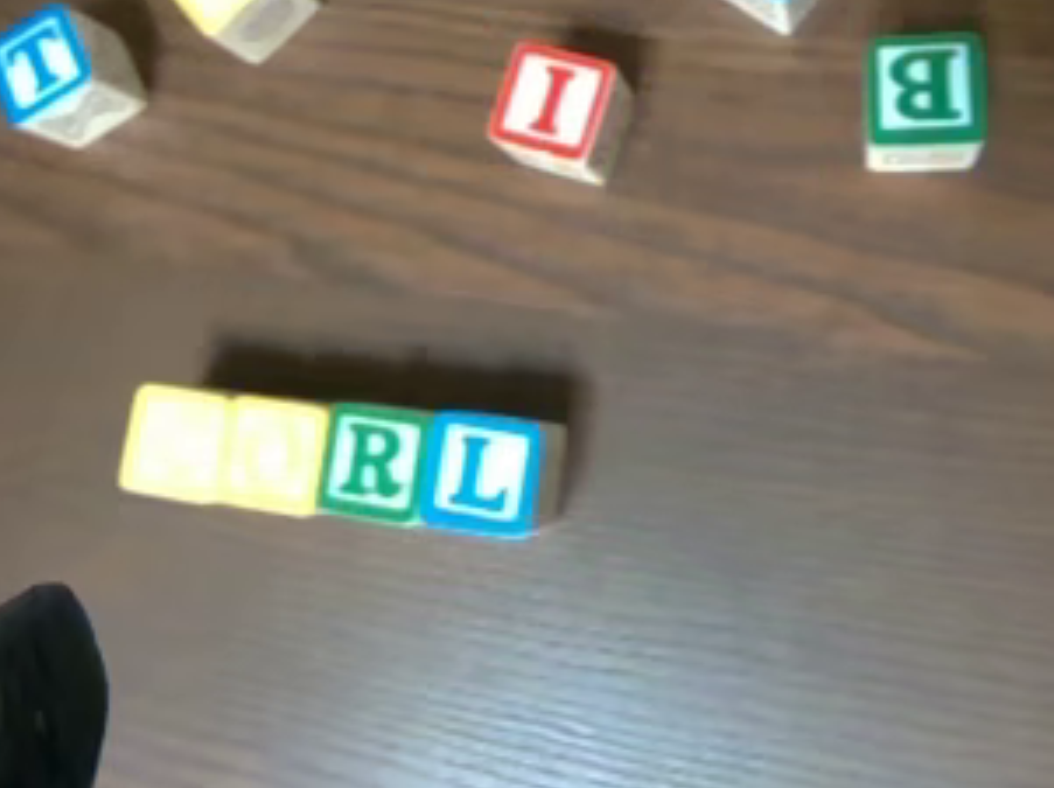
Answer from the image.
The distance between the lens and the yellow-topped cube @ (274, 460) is 12 inches.
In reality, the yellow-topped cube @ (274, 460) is 1 inch wide.
